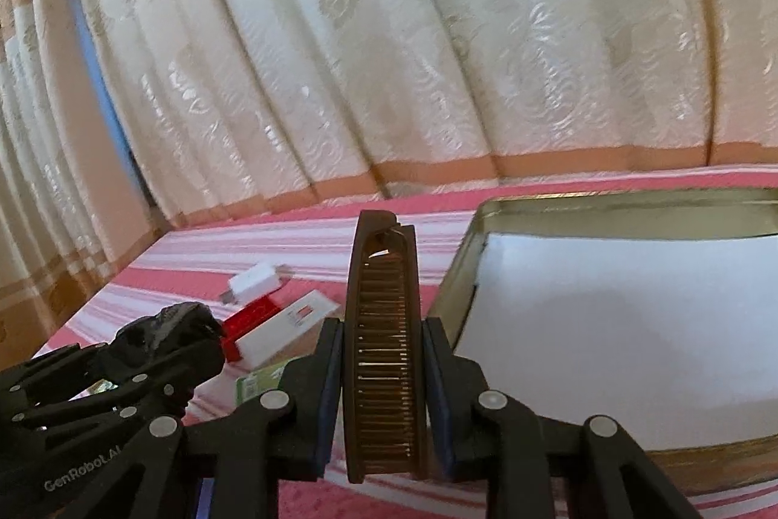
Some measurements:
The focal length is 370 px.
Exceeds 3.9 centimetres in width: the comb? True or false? false
